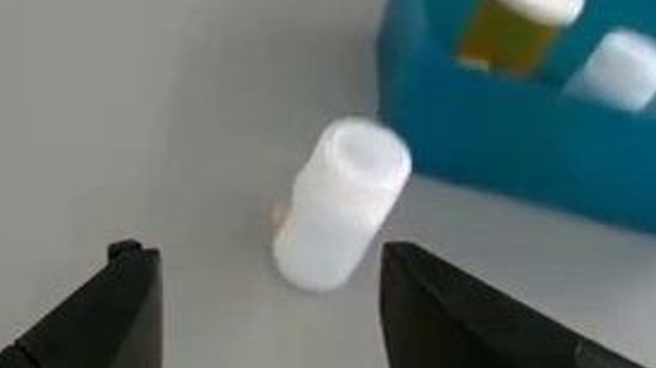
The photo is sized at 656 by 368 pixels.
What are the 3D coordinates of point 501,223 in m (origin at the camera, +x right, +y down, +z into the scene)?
(0.076, 0.017, 0.366)

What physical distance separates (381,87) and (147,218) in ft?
0.493

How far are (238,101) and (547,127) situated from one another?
0.136 meters

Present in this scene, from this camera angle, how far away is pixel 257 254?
304mm

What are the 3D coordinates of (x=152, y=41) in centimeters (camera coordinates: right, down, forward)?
(-8.6, -7.0, 37.2)

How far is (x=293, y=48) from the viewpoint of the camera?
40.7 centimetres

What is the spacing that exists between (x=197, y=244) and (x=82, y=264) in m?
0.045

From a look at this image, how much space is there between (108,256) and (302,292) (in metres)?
0.074

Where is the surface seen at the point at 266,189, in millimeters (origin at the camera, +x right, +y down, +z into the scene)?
(-27, 2, 330)

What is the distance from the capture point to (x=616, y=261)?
0.375 m

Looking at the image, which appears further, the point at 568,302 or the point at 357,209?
the point at 568,302

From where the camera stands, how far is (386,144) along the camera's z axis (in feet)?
0.872

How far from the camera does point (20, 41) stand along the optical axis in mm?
341

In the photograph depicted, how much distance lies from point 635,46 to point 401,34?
0.338 feet

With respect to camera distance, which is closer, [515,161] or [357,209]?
[357,209]

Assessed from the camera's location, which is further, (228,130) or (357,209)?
(228,130)

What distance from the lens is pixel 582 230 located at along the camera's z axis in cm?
38.2

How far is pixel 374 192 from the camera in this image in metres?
0.260

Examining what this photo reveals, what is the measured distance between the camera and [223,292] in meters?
0.286

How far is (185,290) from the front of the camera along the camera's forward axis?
28.1 cm

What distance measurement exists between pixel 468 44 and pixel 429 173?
0.244 feet
